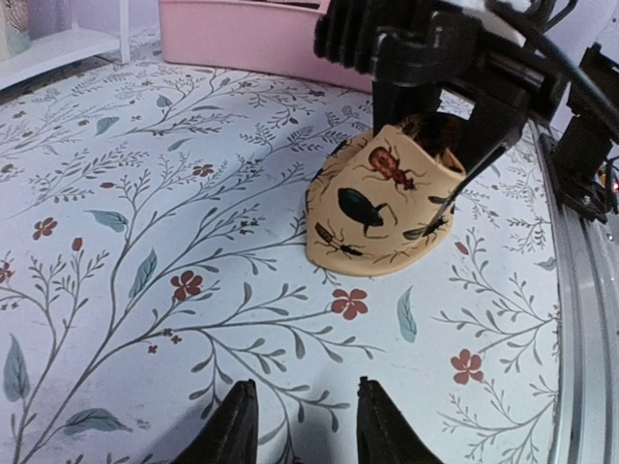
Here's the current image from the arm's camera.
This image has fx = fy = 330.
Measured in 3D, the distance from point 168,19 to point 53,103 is 6.3 in.
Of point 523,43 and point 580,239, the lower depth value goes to point 523,43.
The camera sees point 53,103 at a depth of 9.9 in.
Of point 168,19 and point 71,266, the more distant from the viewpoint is point 168,19.
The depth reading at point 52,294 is 4.7 in.
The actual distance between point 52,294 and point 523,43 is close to 9.6 in.
